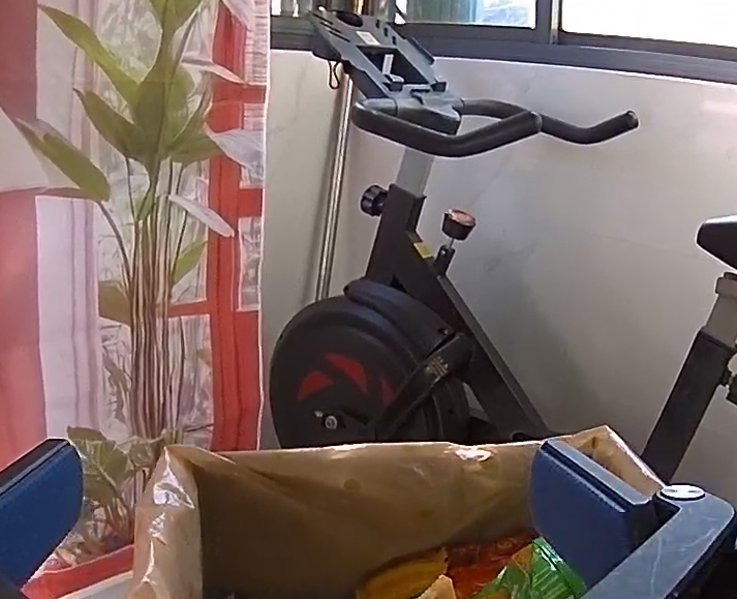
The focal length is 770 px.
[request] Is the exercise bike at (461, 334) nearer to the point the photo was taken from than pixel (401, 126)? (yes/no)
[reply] No.
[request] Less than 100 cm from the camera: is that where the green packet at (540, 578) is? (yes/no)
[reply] Yes.
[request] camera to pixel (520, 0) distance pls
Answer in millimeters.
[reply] 1484
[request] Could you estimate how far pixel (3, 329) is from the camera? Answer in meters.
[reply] 0.812
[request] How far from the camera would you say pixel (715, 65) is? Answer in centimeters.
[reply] 117.7
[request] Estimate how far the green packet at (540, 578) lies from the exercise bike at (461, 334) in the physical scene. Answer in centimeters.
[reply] 82.4
